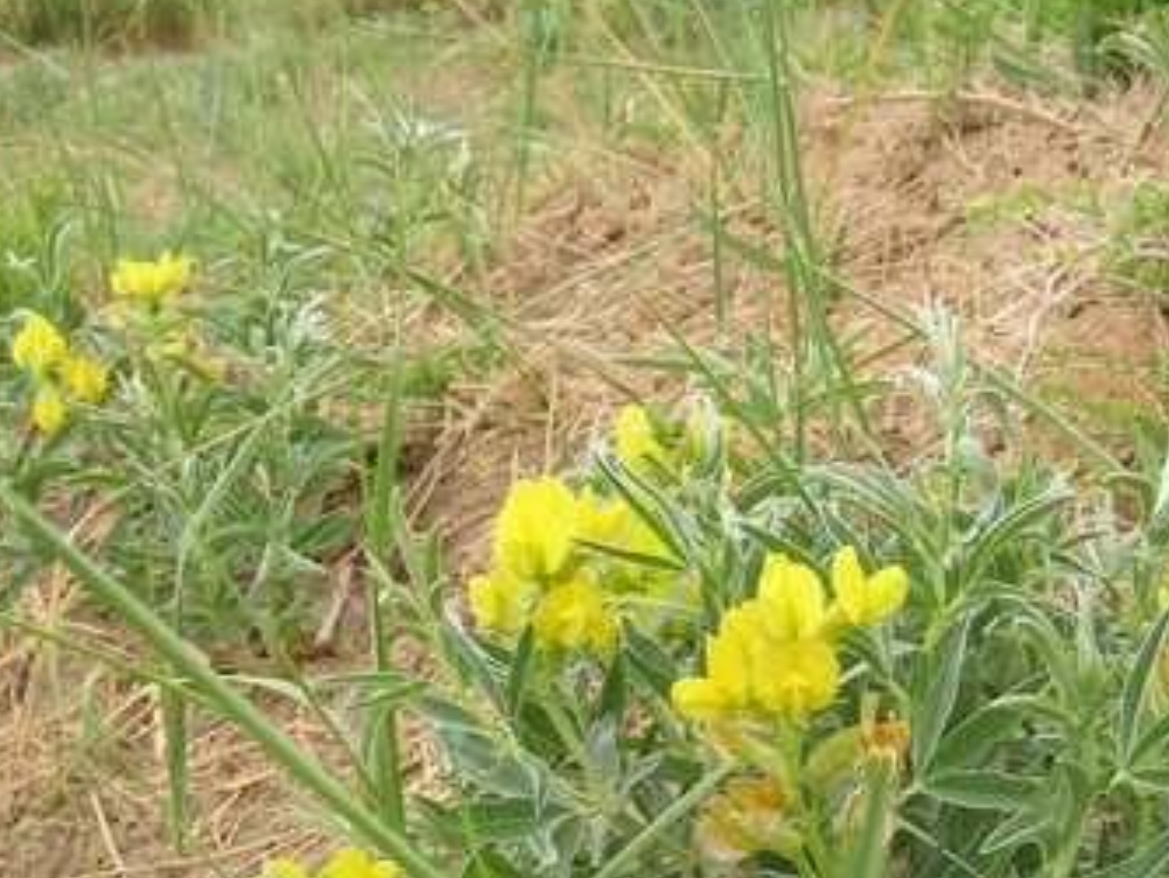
### Give the 3D distance separating the point at (85, 830) and the yellow flower cluster at (789, 641). Round it. Reply in plain English.
distance from the point at (85, 830) to the yellow flower cluster at (789, 641) is roughly 17 in

### How far is the small yellow flower sprig at (782, 704) to the point at (614, 617)? Round it. Reply in plain English.
Straight-line distance, the small yellow flower sprig at (782, 704) to the point at (614, 617): 3 in.

### camera to the yellow flower cluster at (789, 641) distance pls
Round it. Reply in plain English.
The depth at the yellow flower cluster at (789, 641) is 24 in.

### Estimate depth: the small yellow flower sprig at (782, 704). Round it. Reply in plain English.
The estimated depth of the small yellow flower sprig at (782, 704) from the camera is 24 in.

### Would the point at (645, 557) be more than 10 in from the camera in this shot?
Yes.

